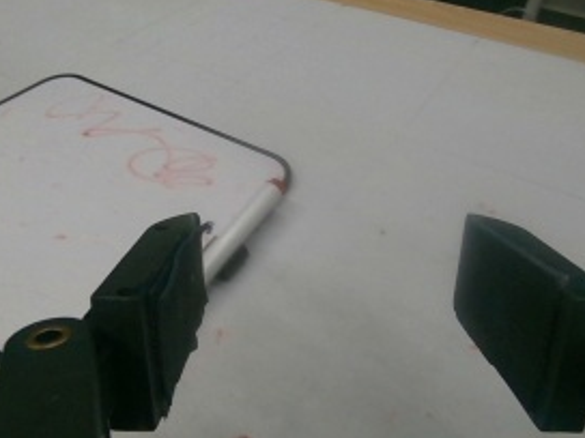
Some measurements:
What's the range from the camera to the marker @ [241, 222]?
=> Estimated at 8.9 inches.
What's the range from the camera to the spot at [306, 366]?
=> Estimated at 6.9 inches.
What's the range from the camera to the whiteboard @ [56, 192]?
=> Estimated at 9.6 inches.
What's the range from the camera to the spot at [562, 400]?
=> Estimated at 2.9 inches.
What's the range from the camera to the spot at [379, 417]?
=> Estimated at 6.4 inches.
